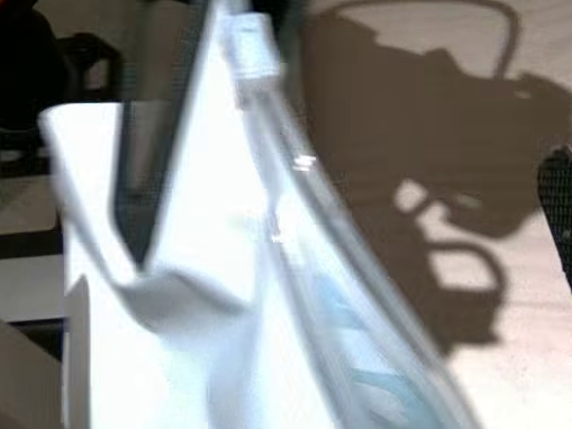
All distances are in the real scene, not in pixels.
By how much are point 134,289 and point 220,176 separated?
27 mm

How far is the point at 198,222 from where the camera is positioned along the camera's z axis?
0.382ft

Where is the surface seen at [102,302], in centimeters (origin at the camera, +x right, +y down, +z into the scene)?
(-3.3, 1.6, 13.0)

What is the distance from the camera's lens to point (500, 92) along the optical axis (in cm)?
39.1

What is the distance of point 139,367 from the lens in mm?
124

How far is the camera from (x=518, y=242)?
0.352 meters

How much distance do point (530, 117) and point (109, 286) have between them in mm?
303

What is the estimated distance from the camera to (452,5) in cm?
42.4

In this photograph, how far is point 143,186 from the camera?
0.124 meters

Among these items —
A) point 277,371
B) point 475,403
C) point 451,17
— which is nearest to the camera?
point 277,371

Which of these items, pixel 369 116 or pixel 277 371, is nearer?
pixel 277 371

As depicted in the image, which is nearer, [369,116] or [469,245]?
[469,245]

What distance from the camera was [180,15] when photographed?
12.8 centimetres

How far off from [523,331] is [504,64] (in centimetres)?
14.8

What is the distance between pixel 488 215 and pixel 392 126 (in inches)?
2.75

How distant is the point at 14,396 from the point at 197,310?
279 mm

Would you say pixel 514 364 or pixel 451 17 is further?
pixel 451 17

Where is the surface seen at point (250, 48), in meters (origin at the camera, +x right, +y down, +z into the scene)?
(-0.006, -0.025, 0.111)

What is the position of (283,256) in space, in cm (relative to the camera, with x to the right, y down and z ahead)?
(0.0, 0.6, 10.8)

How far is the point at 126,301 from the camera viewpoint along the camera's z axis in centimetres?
12.7

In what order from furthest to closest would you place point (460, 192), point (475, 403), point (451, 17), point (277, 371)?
point (451, 17) > point (460, 192) > point (475, 403) > point (277, 371)

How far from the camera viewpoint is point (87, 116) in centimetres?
14.6
